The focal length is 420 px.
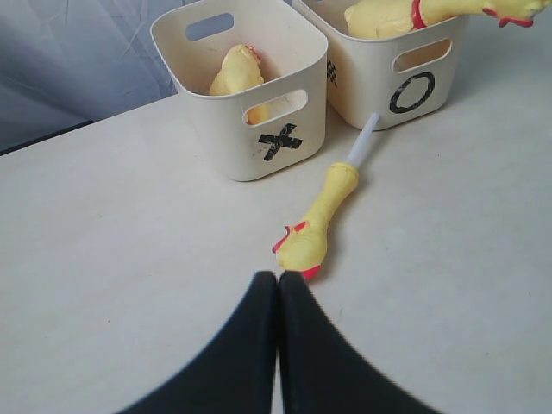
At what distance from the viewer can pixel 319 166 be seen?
1.826 feet

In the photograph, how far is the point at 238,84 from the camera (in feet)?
1.860

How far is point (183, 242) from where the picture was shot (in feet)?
1.641

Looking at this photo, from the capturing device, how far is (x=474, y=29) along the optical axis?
2.388ft

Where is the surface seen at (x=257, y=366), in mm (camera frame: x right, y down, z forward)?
(-3, 30, 72)

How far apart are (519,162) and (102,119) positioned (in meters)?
0.805

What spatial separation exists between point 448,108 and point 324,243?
0.302 metres

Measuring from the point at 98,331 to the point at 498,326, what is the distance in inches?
15.21

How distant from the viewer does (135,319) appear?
441 millimetres

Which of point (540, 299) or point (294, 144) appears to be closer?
point (540, 299)

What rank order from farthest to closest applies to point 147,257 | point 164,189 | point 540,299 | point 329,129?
point 329,129, point 164,189, point 147,257, point 540,299

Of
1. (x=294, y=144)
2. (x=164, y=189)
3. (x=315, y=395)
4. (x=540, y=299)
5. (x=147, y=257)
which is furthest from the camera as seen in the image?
(x=164, y=189)

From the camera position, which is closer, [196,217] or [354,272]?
[354,272]

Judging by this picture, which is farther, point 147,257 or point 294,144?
point 294,144

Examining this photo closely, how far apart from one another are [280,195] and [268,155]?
5.2 cm

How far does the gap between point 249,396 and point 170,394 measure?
0.012 m

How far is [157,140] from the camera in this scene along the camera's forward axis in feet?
2.092

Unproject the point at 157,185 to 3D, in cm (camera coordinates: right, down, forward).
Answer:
(-15.8, -0.3, 57.2)

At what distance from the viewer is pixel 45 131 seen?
97.5 cm

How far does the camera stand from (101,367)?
0.412 meters

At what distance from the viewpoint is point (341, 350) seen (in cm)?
7.8

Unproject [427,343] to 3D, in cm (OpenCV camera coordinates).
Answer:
(13.8, 14.1, 38.7)

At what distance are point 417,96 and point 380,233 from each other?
7.96 inches
